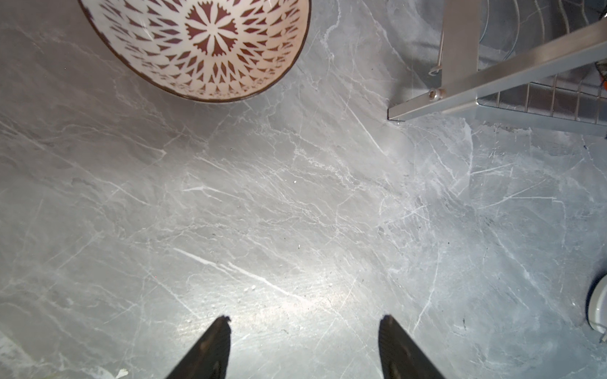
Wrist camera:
(1) Figure out whether the surface at (251, 168) or the surface at (468, 361) is nearer the camera.
Solution: Going with the surface at (251, 168).
(2) Is the surface at (331, 13) at a shallower depth than the surface at (90, 265)? Reply YES or NO.
Solution: NO
(3) The white lattice bowl at pixel (192, 35) and the surface at (251, 168): distance?
Solution: Best guess: 0.093 metres.
(4) I'd like the distance from the camera to the white lattice bowl at pixel (192, 35).
Solution: I'd say 0.166 metres.
(5) From where this photo was taken, how far away is the surface at (67, 193)?
Solution: The surface at (67, 193) sits about 0.160 metres away.
(6) How far is the surface at (488, 125) from where the picture was taken?
Solution: 0.268 metres, roughly.
(7) Estimate how far from the lens the surface at (231, 8) is.
Solution: It's about 0.171 metres away.
